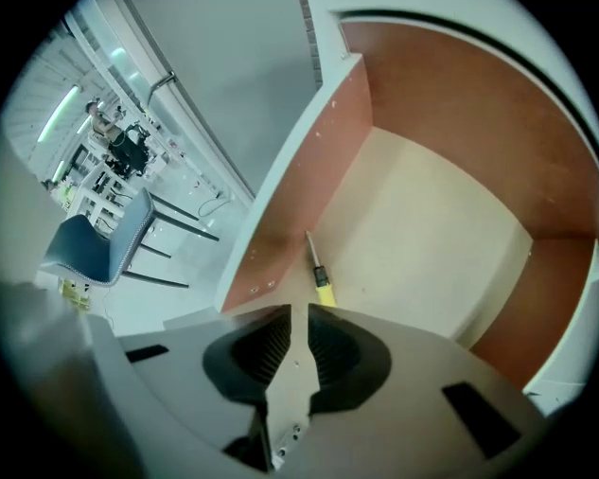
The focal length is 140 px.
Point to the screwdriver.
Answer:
[320, 278]

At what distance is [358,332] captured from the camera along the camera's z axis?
0.232 feet

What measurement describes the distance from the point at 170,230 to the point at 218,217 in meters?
0.518

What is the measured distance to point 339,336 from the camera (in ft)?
0.252

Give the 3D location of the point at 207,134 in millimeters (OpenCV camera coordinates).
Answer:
(-256, -293, 306)

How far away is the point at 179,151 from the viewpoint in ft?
1.966

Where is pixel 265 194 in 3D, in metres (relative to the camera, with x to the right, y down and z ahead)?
(-0.029, -0.038, 0.116)

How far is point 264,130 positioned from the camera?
44.0 cm

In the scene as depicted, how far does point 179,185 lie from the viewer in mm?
1258

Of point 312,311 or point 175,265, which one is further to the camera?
point 175,265

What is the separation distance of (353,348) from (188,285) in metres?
1.063

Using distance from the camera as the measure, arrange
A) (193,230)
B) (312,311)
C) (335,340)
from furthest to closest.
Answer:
(193,230) > (312,311) > (335,340)

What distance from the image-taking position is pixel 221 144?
357 mm

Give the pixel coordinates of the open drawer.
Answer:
(422, 242)

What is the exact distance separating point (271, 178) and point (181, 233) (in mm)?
1219

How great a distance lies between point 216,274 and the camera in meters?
0.773

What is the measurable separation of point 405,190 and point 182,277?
1185 millimetres

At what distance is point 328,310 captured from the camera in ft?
0.334

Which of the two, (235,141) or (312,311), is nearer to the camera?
(312,311)
